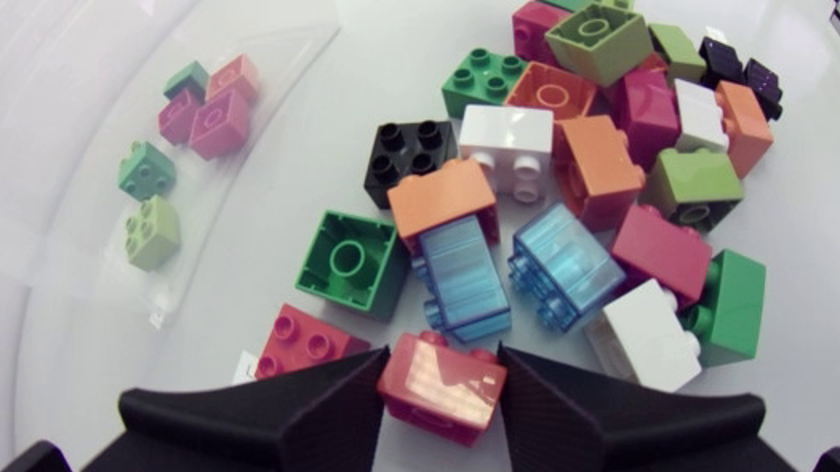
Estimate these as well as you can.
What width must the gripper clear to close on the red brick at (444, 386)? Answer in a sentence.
To fit around the red brick at (444, 386), the fingers should spread 0.030 m.
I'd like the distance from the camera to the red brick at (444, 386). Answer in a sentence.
From the lens, the red brick at (444, 386) is about 0.090 m away.
